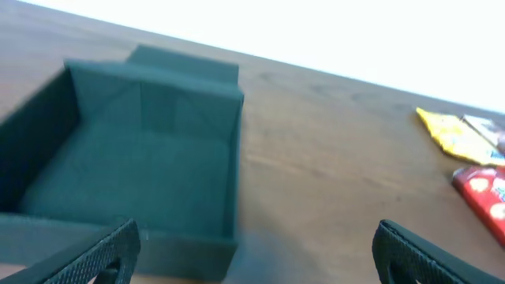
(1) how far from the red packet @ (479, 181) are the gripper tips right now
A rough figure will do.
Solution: 0.43 m
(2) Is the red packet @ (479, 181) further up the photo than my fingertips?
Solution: yes
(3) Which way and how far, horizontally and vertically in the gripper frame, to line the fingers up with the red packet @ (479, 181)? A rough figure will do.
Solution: 0.33 m to the right, then 0.14 m down
